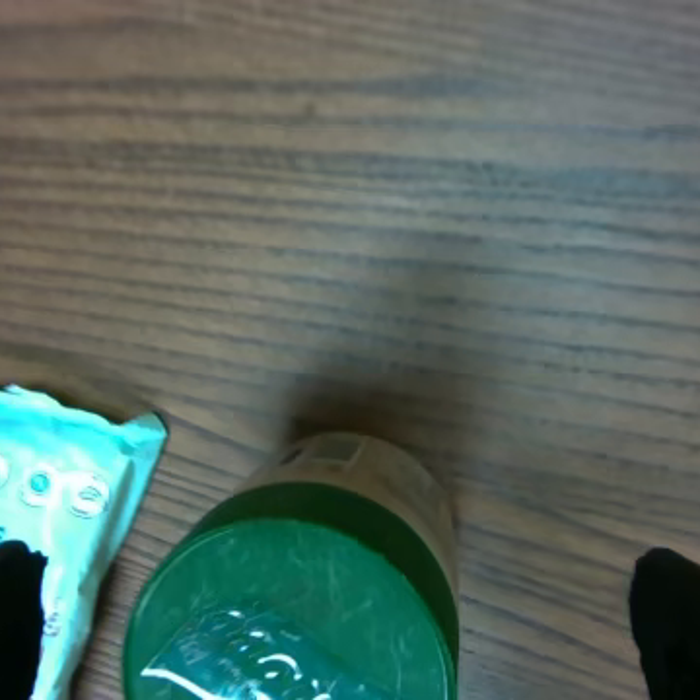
Query: From the tips of the fingers, how far is it to the green-and-teal packet seen at 22,469?
[A] 59 millimeters
[B] 38 millimeters
[C] 90 millimeters
[D] 140 millimeters
Result: D
